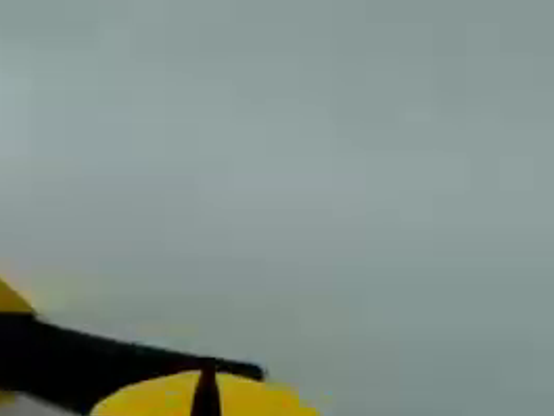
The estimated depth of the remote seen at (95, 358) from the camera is 7 in.
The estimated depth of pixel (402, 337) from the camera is 7 in.
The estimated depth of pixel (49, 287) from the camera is 8 in.
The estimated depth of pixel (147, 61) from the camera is 10 in.
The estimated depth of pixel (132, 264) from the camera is 8 in.
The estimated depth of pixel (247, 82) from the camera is 9 in.
